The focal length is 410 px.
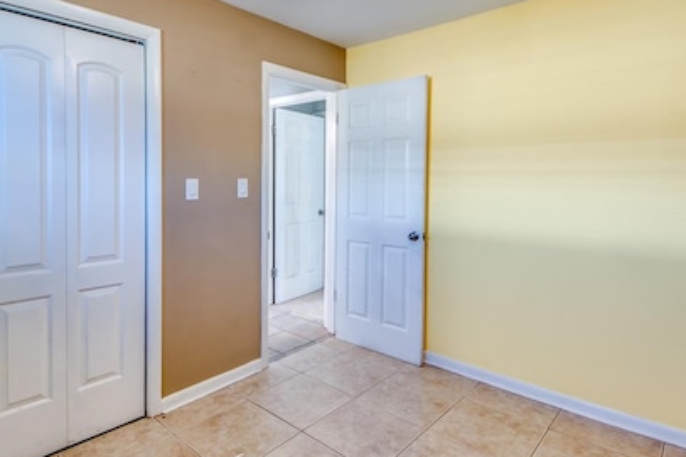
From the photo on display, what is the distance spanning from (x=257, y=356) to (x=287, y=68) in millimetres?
1967

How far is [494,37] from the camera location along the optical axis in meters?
2.52

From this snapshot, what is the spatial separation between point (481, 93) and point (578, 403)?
1878mm

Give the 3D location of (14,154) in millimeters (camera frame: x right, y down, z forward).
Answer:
(-1438, -329, 1662)

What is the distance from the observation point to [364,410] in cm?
245

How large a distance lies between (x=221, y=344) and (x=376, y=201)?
1.44 meters

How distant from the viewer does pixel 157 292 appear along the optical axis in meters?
2.20

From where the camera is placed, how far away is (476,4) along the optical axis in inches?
94.4

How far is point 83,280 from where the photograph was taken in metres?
1.97

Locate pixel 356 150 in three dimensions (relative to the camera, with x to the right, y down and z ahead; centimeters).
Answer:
(9, -62, 313)

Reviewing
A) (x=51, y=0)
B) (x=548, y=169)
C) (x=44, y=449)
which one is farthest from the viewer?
(x=548, y=169)

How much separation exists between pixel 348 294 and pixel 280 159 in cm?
157

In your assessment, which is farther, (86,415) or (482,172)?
(482,172)

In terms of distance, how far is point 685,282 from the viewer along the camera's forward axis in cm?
215

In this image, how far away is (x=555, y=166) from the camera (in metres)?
2.41

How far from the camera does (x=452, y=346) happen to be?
2944 millimetres

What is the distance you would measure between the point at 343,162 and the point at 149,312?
5.73 feet

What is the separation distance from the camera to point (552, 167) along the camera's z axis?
2.42 m

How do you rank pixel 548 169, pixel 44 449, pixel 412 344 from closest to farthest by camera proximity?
pixel 44 449 → pixel 548 169 → pixel 412 344

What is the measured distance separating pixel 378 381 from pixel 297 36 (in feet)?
7.88

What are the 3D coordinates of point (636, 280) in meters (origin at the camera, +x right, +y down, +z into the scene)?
(1.50, 0.24, 2.26)

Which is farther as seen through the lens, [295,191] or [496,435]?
[295,191]

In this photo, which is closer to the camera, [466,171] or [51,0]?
[51,0]
